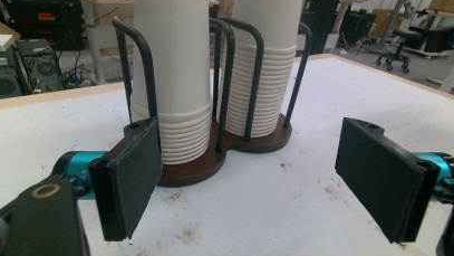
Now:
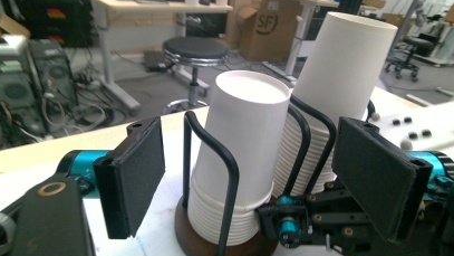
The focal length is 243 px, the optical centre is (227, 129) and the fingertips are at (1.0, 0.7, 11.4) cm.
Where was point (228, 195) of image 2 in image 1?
[147, 91]
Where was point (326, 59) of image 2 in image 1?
out of view
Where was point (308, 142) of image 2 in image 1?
[233, 51]
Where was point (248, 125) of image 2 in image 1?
[162, 18]
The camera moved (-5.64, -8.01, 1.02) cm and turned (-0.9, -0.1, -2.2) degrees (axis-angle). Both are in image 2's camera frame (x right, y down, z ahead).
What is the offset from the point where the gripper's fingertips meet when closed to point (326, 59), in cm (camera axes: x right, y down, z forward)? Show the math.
Match in image 1: out of view, so can't triangulate
Estimated depth ≈ 19.5 cm
Right of the camera = (x - centre x) × depth / focal length = (326 - 227) × 19.5 / 243 = 7.9 cm
Down from the camera = (y - centre y) × depth / focal length = (59 - 129) × 19.5 / 243 = -5.6 cm
From the fingertips = (right, down, depth) - fingertips = (7.9, -5.6, 19.5) - (1.0, 0.7, 11.4) = (6.9, -6.3, 8.1) cm
Is that point where the fingertips would close? no
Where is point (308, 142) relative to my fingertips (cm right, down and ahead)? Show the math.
Match in image 1: (233, 51)
Lens distortion: small
Corrected for the turn = (233, 51) rotated by (0.9, 0.1, 2.2) degrees = (237, 47)
Parallax in y = 47 - 142 = -95 px
Pixels from centre = 47 - 129 = -82 px
Depth = (focal length × move down - pixels from centre × move ahead) / parallax = (243 × (-8.01) - (-82) × 1.02) / (-95) = (-1946.43 - (-83.64)) / (-95) = -1862.79 / (-95) = 19.6 cm
Right of the camera = (x - centre x) × depth / focal length = (308 - 227) × 19.6 / 243 = 6.5 cm
Down from the camera = (y - centre y) × depth / focal length = (142 - 129) × 19.6 / 243 = 1.0 cm
From the fingertips = (right, down, depth) - fingertips = (6.5, 1.0, 19.6) - (1.0, 0.7, 11.4) = (5.5, 0.3, 8.2) cm
Is that point where the fingertips would close? no
